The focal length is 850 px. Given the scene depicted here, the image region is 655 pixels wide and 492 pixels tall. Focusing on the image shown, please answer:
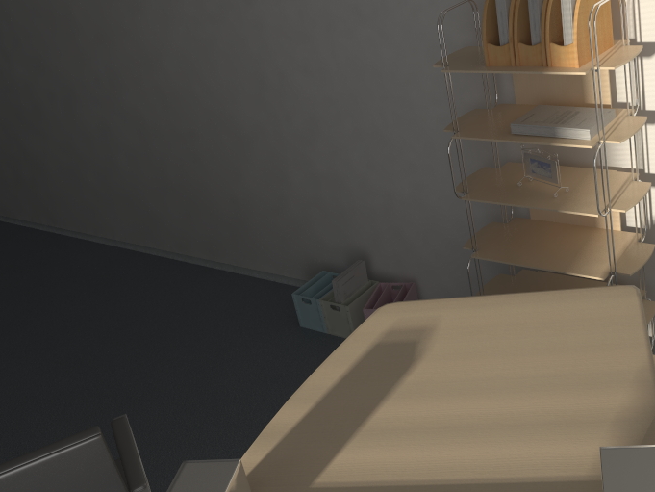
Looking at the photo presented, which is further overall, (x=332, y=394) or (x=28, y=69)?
(x=28, y=69)

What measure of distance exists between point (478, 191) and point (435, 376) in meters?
2.08

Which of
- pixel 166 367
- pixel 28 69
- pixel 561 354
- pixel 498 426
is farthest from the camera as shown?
pixel 28 69

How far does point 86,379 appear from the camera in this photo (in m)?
4.35

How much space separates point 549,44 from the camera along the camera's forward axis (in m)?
2.70

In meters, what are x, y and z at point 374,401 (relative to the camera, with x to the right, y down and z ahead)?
(0.07, 0.21, 1.18)

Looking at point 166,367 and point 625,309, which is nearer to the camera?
point 625,309

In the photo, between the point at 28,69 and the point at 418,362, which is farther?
the point at 28,69

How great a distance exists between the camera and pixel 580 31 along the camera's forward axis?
2.63 metres

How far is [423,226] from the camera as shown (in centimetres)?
396

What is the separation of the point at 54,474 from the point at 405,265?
94.1 inches

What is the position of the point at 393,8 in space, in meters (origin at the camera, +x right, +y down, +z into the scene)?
(0.27, -0.98, 3.49)

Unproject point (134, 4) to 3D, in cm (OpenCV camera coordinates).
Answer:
(-102, -128, 457)

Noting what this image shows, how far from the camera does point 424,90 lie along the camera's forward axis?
358cm

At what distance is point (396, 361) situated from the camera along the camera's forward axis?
1251 millimetres

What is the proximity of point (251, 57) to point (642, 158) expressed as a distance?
1984mm

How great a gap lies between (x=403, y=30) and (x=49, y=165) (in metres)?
3.32

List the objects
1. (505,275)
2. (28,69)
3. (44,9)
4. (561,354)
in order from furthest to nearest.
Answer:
1. (28,69)
2. (44,9)
3. (505,275)
4. (561,354)

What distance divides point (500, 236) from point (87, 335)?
2.50m

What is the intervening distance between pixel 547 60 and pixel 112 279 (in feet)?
11.3

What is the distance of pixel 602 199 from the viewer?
291 centimetres

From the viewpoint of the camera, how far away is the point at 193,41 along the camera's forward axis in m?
4.40

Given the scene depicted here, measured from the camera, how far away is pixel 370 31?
11.9 feet
